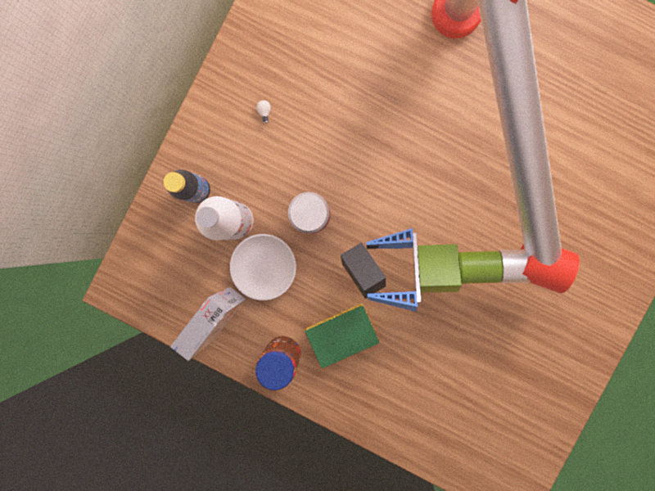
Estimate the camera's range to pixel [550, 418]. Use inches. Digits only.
40.1

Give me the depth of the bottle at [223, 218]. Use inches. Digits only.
33.1

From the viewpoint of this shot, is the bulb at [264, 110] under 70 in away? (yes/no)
yes

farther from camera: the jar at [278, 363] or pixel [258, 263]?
pixel [258, 263]

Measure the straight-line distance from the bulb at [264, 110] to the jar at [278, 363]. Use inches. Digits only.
17.3

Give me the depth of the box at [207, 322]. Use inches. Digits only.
33.7

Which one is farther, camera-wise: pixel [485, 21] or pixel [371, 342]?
pixel [371, 342]

